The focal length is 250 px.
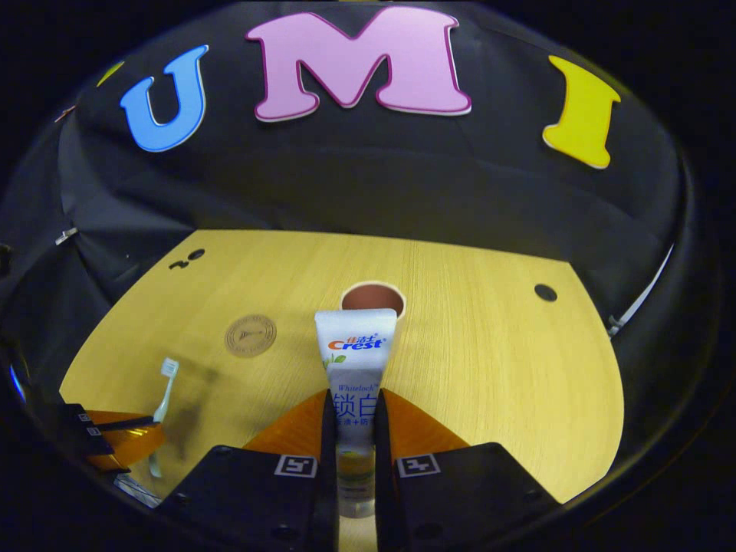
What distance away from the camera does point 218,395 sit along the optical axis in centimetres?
26.1

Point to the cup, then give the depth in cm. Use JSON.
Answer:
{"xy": [373, 298], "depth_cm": 32.0}

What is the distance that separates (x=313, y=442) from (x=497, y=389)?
0.939 feet

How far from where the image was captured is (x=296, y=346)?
0.340 meters

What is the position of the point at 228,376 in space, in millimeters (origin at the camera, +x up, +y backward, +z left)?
(-166, -288, 200)

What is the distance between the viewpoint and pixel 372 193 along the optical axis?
0.470 metres

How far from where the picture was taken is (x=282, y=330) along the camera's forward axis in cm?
36.4

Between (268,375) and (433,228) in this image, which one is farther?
(433,228)

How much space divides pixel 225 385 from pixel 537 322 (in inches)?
20.08

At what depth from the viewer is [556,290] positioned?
0.409m

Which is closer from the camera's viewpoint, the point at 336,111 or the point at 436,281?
the point at 336,111

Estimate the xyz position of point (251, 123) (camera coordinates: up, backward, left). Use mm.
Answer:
(330, -338, 212)

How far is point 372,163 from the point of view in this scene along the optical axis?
1.336 feet

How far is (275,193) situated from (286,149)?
0.438 feet

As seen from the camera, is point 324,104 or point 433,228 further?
point 433,228

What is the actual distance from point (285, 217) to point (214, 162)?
24.0 centimetres

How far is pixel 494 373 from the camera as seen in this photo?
0.927 feet

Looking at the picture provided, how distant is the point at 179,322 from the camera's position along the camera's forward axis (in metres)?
0.371
